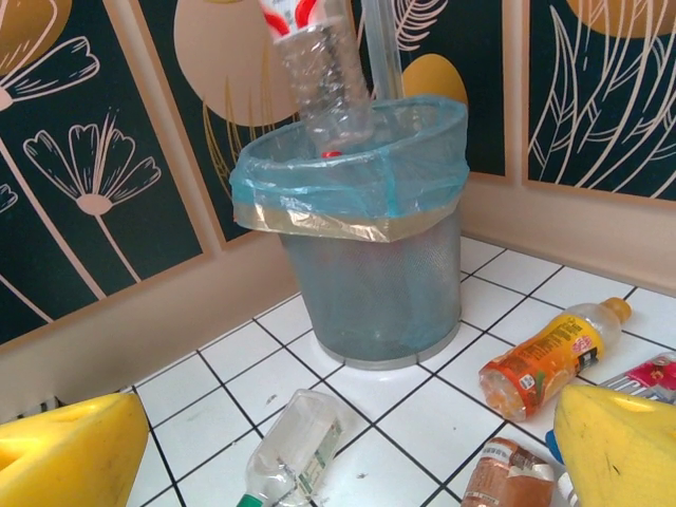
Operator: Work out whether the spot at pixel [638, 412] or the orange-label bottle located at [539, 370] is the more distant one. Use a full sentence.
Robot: Ranking the spot at pixel [638, 412] and the orange-label bottle located at [539, 370] by depth, the farther comes out as the orange-label bottle located at [539, 370].
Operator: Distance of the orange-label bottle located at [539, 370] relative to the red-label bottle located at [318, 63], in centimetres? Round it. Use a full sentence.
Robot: distance from the red-label bottle located at [318, 63] to the orange-label bottle located at [539, 370] is roughly 36 centimeters
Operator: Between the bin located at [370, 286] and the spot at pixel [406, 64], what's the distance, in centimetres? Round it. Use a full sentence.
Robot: The spot at pixel [406, 64] lies at a distance from the bin located at [370, 286] of about 52 centimeters.
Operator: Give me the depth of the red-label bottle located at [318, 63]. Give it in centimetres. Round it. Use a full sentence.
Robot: In this image, the depth of the red-label bottle located at [318, 63] is roughly 39 centimeters.
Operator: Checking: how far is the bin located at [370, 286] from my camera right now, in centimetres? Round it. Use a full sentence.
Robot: Relative to the camera, the bin located at [370, 286] sits at a depth of 44 centimeters.
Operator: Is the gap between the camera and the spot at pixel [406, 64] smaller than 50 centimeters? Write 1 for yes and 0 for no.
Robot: 0
